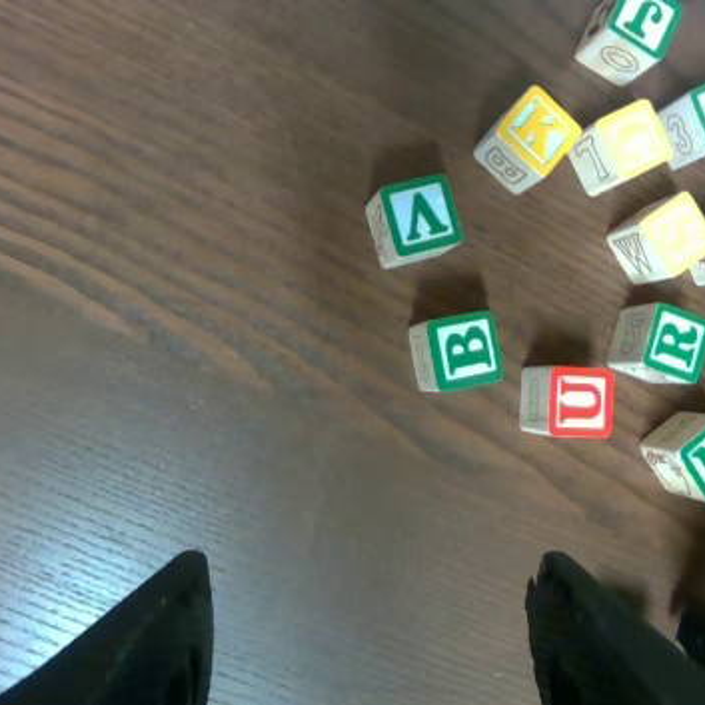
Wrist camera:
Gripper's trailing side when heading for the block at (524, 148), camera view: right or left? Answer: Left
If the wooden cube at (622, 150) slid sideways at a constant speed, which way, left or right, would get it out of the photo later? Answer: Left
Viewed in portrait after a clockwise quarter-turn, does the wooden cube at (622, 150) lie toward the bottom or top? Answer: Bottom
